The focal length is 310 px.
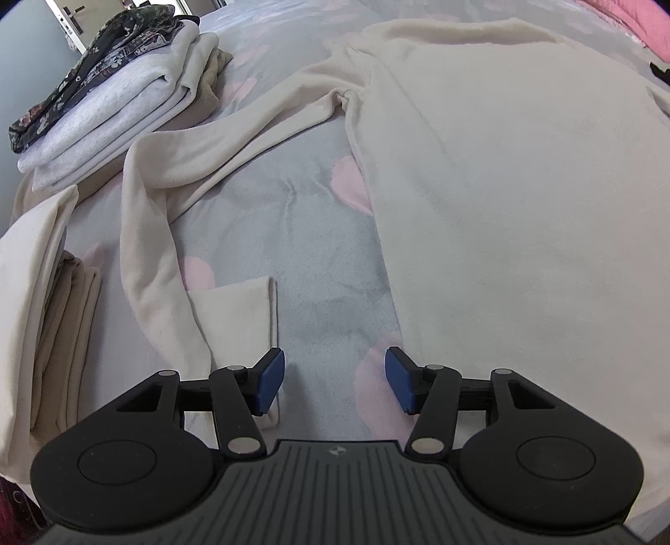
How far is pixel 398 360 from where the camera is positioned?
126 millimetres

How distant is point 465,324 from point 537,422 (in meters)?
0.105

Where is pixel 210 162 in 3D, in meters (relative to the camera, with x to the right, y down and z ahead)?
(-0.118, -0.109, 0.263)

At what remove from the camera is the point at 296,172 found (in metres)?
0.248

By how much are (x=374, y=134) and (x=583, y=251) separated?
19.0 centimetres

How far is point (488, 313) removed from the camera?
163 millimetres

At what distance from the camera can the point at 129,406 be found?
0.071m

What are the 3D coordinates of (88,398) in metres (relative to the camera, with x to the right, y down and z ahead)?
(-0.228, 0.110, 0.205)

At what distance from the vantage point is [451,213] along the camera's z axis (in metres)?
0.195

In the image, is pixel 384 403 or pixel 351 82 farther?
pixel 351 82

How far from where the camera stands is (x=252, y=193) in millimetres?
249

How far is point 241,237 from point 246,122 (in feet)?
0.451

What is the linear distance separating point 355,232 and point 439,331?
0.086 metres

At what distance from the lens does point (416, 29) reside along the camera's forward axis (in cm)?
30.6

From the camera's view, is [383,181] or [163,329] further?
[383,181]

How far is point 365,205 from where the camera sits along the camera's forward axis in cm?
21.7
